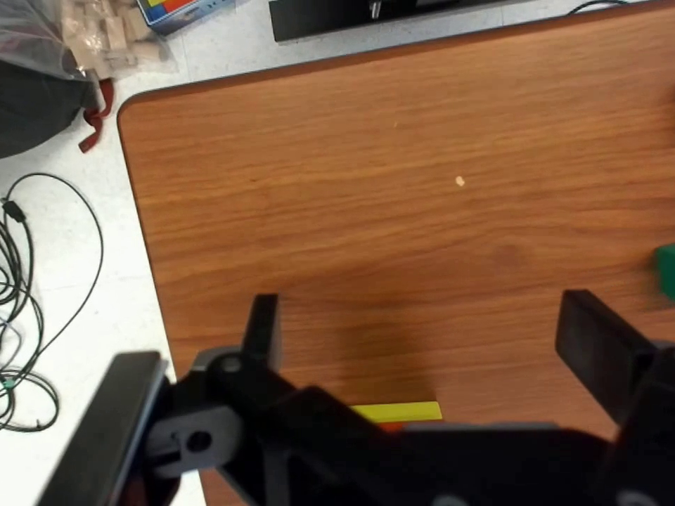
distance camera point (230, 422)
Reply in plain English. Point (230, 422) sits 0.110 meters from the camera.
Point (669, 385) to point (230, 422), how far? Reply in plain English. In the real scene, point (669, 385) and point (230, 422) are separated by 0.088 meters, point to point.
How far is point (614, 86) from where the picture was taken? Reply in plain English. From where the picture was taken, point (614, 86) is about 0.283 meters away.
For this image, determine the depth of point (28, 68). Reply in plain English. Relative to the camera, point (28, 68) sits at a depth of 0.910 meters.
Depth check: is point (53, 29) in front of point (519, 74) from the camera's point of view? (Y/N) N
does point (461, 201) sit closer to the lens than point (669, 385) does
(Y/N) N
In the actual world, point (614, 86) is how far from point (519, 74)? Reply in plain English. The Euclidean distance from point (614, 86) to point (519, 74) measures 0.051 meters.
